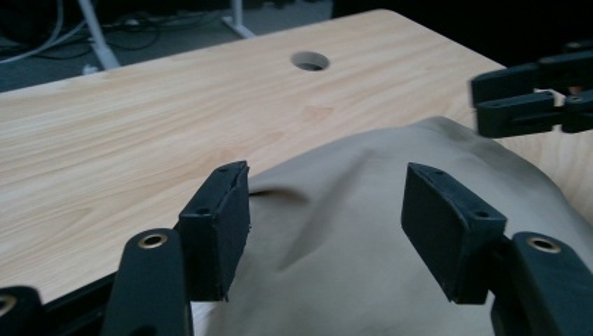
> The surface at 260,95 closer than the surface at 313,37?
yes
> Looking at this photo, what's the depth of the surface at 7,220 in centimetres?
20.1
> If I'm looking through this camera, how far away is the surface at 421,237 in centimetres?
8.9
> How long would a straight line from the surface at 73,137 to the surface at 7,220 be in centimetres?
8.2
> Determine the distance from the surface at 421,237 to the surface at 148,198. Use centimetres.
19.8
